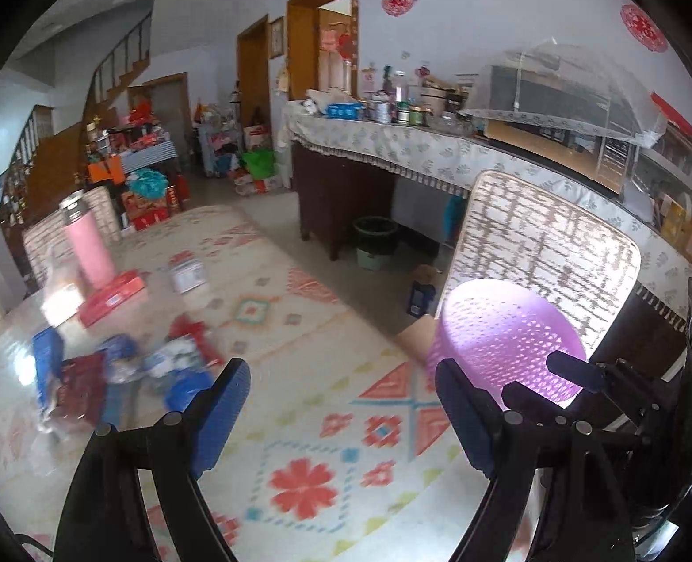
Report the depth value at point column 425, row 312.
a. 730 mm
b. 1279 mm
b.
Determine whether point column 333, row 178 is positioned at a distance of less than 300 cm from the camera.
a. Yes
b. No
a.
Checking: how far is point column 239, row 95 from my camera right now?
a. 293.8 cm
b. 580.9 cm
a.
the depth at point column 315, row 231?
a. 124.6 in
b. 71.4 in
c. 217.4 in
b.
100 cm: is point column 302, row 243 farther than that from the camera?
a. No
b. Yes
b.
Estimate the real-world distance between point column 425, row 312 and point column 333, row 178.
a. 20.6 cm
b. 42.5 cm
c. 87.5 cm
c.
